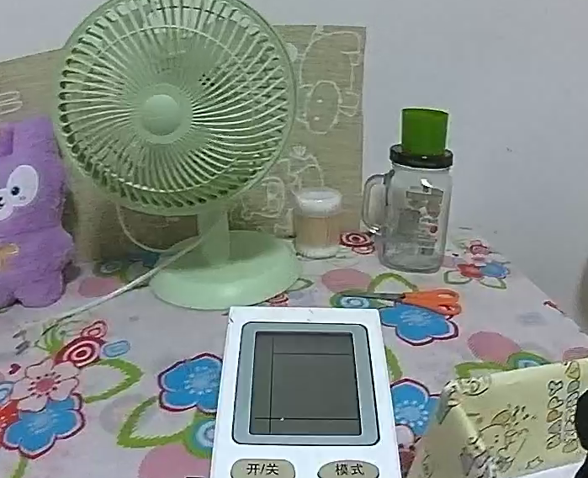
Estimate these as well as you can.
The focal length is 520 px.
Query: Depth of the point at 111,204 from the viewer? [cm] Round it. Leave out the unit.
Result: 64
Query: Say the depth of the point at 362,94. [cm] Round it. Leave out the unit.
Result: 66
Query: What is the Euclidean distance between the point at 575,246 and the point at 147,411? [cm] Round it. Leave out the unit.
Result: 76
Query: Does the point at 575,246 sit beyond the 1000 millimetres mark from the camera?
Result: nope
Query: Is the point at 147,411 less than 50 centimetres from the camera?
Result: yep
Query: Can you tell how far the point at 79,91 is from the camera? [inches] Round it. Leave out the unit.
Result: 16
